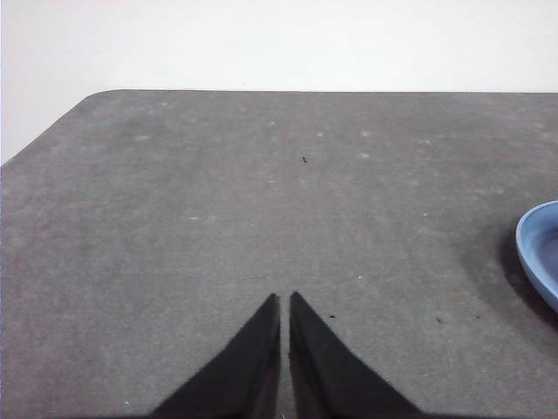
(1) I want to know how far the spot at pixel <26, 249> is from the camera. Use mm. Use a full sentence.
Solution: The spot at pixel <26, 249> sits 323 millimeters from the camera.
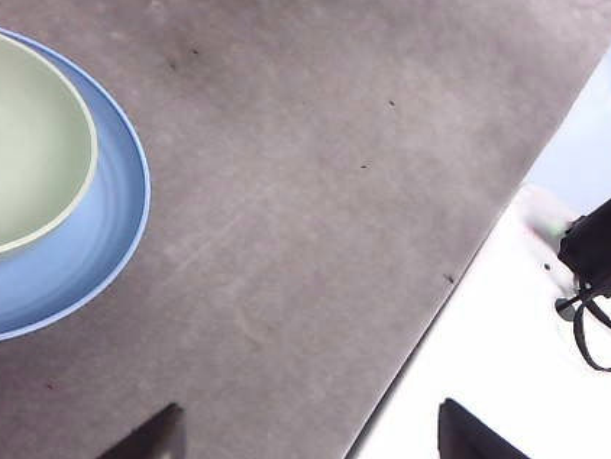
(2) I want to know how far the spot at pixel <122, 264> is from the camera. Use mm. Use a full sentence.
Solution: The spot at pixel <122, 264> sits 328 millimeters from the camera.
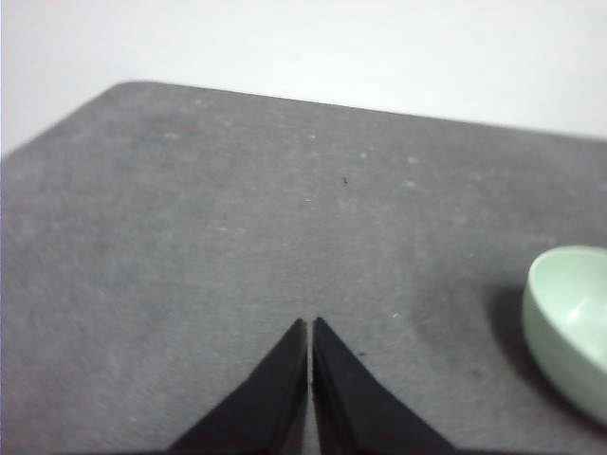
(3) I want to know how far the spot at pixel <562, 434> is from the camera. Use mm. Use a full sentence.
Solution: The spot at pixel <562, 434> sits 245 millimeters from the camera.
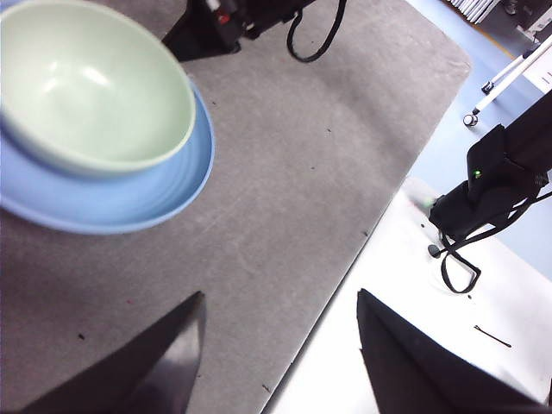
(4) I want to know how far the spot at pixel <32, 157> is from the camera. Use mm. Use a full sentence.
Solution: The spot at pixel <32, 157> sits 277 millimeters from the camera.
